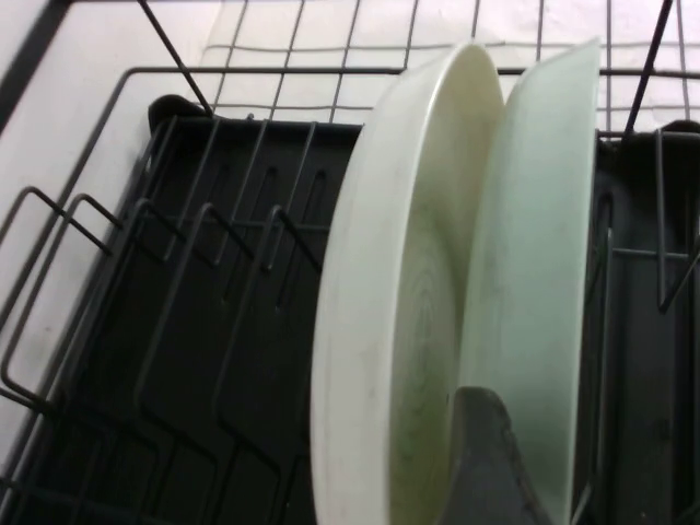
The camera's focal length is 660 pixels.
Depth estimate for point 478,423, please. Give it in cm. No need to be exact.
10 cm
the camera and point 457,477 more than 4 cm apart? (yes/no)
Yes
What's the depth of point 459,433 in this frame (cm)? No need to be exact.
9 cm
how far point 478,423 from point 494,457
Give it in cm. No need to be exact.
1 cm
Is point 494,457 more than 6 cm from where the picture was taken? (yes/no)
Yes
